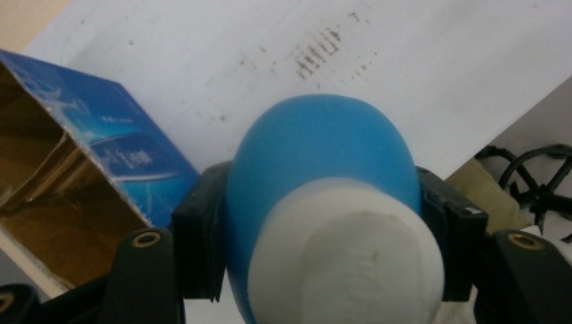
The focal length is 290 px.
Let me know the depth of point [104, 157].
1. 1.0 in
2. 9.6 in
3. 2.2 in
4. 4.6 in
2
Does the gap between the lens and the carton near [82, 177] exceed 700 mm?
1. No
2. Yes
1
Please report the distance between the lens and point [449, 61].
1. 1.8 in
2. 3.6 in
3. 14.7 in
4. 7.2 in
3
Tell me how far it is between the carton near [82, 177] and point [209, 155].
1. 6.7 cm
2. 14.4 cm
2
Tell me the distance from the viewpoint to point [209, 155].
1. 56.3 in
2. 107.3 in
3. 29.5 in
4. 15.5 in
4
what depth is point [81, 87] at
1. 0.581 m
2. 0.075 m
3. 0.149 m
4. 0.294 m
4
